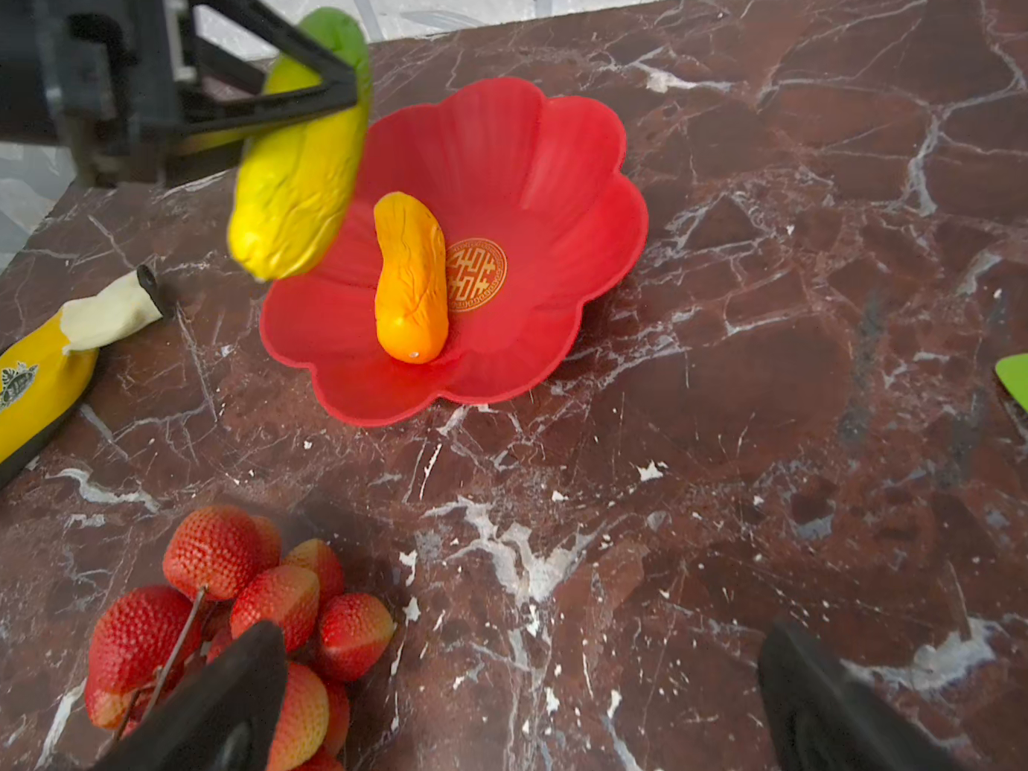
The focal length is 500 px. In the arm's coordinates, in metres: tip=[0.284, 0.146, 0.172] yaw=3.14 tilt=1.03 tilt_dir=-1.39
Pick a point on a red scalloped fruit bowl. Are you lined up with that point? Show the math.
Red scalloped fruit bowl: pixel (508, 159)
Spot straight below the gripper: (615, 664)
Error right in the image ~ -0.043 m
Error up in the image ~ 0.307 m
Image right, in the arm's axes = (cos(yaw), sin(yaw)) = (cos(3.14), sin(3.14)) = (-1.000, 0.002)
Image up, in the arm's axes = (-sin(yaw), cos(yaw)) = (-0.002, -1.000)
Move = error right * image right + error up * image up = -0.043 * (-1.000, 0.002) + 0.307 * (-0.002, -1.000) = (0.042, -0.307) m
Goal = tip + move = (0.284, 0.146) + (0.042, -0.307) = (0.326, -0.161) m
Length of the move = sqrt(0.042**2 + (-0.307)**2) = 0.310 m
Lined up (within 0.02 m)? 0.310 >= 0.02, so no
